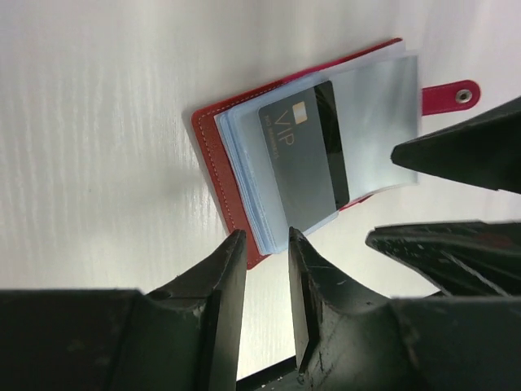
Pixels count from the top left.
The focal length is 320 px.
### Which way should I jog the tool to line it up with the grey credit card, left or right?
right

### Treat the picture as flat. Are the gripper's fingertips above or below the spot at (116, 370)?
above

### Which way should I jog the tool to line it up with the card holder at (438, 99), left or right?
right

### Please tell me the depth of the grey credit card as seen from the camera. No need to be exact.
approximately 19cm

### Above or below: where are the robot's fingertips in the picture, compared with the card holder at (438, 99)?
below

